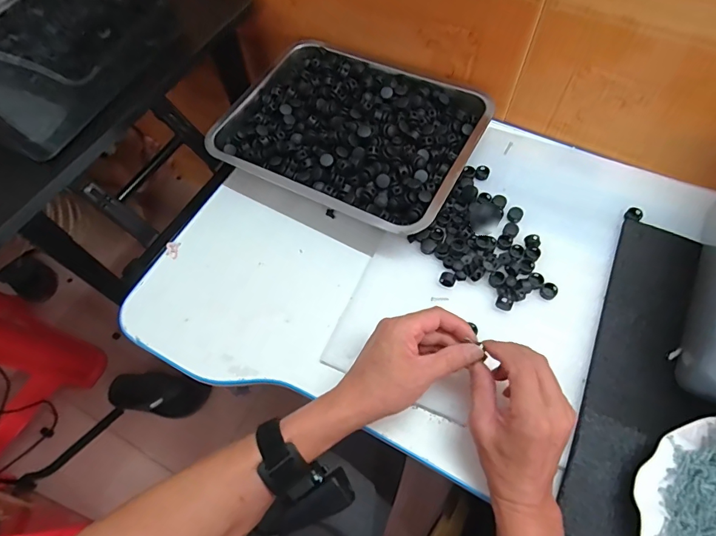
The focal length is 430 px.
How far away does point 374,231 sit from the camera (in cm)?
52.2

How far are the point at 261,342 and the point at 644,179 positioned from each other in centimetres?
50.0

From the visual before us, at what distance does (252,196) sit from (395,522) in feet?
2.70

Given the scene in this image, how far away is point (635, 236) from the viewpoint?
0.49 metres

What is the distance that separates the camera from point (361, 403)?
37.3cm

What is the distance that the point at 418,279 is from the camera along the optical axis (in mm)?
487

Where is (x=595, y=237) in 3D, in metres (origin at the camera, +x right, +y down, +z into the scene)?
(0.275, -0.035, 0.501)

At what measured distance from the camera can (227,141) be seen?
569 millimetres

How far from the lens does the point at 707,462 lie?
0.36m

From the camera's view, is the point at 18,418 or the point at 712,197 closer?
the point at 712,197

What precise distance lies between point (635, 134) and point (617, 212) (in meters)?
0.10

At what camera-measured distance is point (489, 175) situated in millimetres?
543

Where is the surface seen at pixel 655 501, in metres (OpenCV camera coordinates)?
(0.248, 0.195, 0.361)

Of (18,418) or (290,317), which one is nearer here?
(290,317)

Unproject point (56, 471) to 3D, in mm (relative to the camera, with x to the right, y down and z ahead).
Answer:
(-726, 489, 1039)

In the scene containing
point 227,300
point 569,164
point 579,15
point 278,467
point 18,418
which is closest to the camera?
point 278,467

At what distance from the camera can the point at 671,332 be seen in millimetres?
440

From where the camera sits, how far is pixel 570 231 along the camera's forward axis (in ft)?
1.66

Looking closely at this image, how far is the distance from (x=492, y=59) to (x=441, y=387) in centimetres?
40.4

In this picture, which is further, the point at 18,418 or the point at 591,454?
the point at 18,418

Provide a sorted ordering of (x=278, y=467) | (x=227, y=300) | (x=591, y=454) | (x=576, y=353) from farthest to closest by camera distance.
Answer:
1. (x=227, y=300)
2. (x=576, y=353)
3. (x=591, y=454)
4. (x=278, y=467)

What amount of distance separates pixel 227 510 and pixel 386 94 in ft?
1.64

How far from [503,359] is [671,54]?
1.761ft
